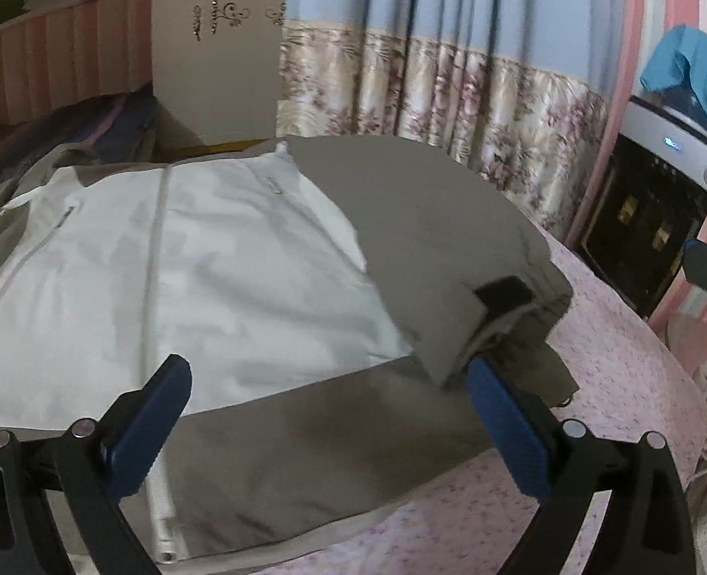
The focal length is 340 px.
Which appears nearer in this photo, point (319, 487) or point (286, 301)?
point (319, 487)

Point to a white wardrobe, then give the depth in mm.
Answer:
[216, 47], 1873 mm

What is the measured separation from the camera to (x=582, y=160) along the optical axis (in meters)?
0.731

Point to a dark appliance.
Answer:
[659, 218]

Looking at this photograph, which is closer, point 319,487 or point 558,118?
point 319,487

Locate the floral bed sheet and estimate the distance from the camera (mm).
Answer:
(603, 384), 241 mm

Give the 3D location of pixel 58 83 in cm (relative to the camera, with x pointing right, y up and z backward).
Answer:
(-256.3, 174.9, -172.7)

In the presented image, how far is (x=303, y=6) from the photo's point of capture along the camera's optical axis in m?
0.459

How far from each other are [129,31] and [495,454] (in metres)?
3.386

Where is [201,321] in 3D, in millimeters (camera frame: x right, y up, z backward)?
(-119, -28, -250)

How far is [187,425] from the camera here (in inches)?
7.14

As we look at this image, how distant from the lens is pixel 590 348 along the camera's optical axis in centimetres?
27.4

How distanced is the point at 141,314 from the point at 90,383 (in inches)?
3.09

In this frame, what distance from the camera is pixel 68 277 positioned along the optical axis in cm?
26.2

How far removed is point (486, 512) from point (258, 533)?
0.430ft

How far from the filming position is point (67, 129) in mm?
1293

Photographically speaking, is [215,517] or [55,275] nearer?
[215,517]

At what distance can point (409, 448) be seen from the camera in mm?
185

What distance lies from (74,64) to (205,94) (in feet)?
4.663

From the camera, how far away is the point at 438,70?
577 mm
